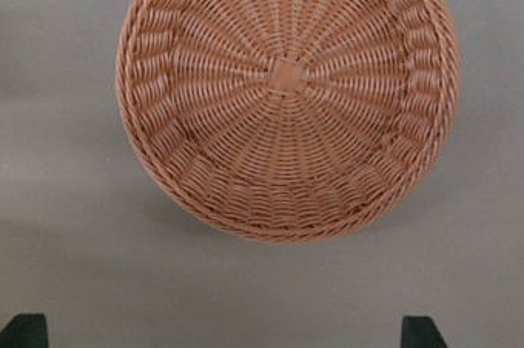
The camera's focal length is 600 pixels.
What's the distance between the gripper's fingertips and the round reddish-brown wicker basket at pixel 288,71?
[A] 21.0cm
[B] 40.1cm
B

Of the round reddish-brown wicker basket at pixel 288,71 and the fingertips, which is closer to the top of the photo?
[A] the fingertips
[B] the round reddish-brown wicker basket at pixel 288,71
B

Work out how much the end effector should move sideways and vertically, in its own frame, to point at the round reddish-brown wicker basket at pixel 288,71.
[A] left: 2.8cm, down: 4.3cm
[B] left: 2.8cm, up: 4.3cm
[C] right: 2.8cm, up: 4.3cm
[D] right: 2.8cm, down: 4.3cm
C

